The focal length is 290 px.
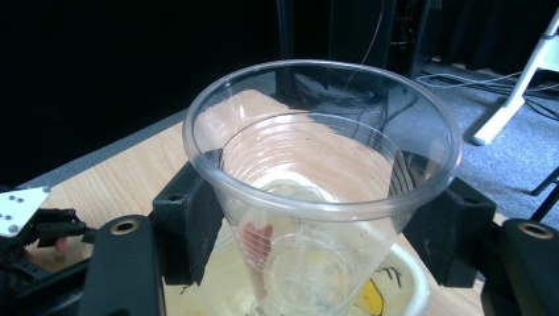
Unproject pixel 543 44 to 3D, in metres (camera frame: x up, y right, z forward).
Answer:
(0.490, 1.140, 1.229)

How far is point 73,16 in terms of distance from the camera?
111.8 centimetres

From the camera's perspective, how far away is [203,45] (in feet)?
4.844

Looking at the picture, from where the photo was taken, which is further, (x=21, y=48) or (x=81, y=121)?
(x=81, y=121)

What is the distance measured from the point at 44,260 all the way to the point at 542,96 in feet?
7.094

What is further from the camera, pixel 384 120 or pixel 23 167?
pixel 23 167

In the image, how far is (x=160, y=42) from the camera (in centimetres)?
135.0

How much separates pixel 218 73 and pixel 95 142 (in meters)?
0.725

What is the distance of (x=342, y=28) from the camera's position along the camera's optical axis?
4.439ft

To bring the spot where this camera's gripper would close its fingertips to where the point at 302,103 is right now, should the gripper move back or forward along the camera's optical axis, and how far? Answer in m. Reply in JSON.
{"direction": "forward", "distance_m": 0.031}

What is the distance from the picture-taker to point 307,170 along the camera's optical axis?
0.535 ft

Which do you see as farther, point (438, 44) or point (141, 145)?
point (438, 44)

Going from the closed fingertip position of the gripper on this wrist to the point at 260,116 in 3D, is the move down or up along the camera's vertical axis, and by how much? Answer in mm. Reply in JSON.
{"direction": "up", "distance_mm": 26}

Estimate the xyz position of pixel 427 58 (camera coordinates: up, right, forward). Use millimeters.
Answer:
(620, 928, 1777)

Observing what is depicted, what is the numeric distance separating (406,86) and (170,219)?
87mm

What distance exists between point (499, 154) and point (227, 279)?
144.8cm

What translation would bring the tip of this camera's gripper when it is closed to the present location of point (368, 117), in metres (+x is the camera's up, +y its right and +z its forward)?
(0.025, 0.031, 0.017)

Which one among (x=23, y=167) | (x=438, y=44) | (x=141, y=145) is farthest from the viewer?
(x=438, y=44)

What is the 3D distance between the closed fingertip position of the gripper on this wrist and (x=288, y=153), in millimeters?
46

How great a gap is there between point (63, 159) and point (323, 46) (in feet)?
4.557

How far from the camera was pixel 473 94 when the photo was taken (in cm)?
165.2

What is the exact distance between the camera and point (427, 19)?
127.3 cm

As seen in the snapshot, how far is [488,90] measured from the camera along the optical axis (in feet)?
5.449

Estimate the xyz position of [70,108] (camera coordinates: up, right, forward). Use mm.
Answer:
(221, -936, 1277)

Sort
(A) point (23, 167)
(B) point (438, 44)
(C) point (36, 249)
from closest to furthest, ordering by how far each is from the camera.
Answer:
(C) point (36, 249) → (A) point (23, 167) → (B) point (438, 44)

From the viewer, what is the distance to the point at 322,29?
137.7 cm

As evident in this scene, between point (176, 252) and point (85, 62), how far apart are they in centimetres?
146.6
